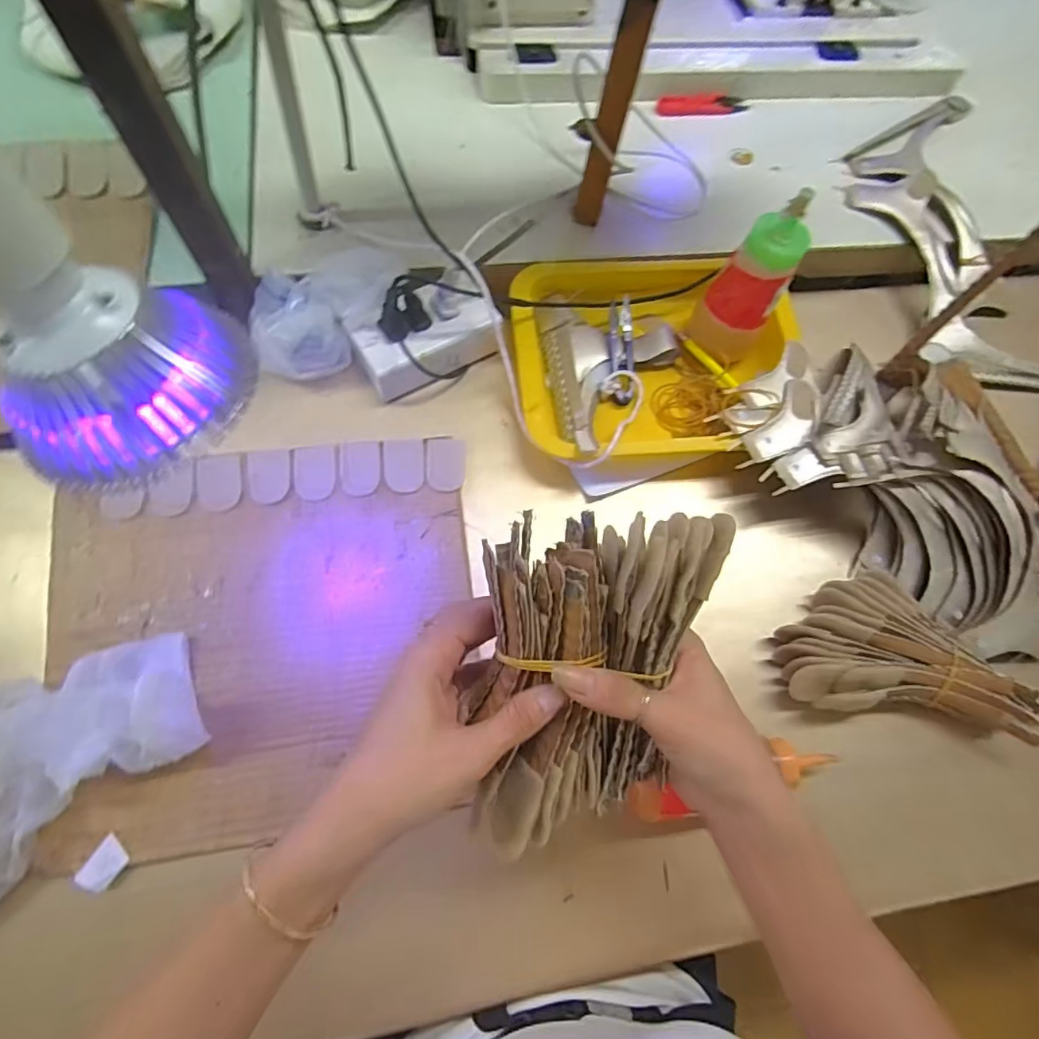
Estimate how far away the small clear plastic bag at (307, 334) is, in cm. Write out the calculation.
Endpoints: (305, 277), (305, 382)
True size: about 9.0 cm
Size in the image = 382 - 277 = 105 px
Focal length: about 570 px
Depth = focal length * true size / size in the image = 570 * 9.0 / 105 = 48.9 cm
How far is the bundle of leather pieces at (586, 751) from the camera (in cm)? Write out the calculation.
Endpoints: (524, 511), (522, 854)
True size: about 18.4 cm
Size in the image = sqrt((524 - 522)^2 + (854 - 511)^2) = 343 px
Depth = focal length * true size / size in the image = 570 * 18.4 / 343 = 30.6 cm
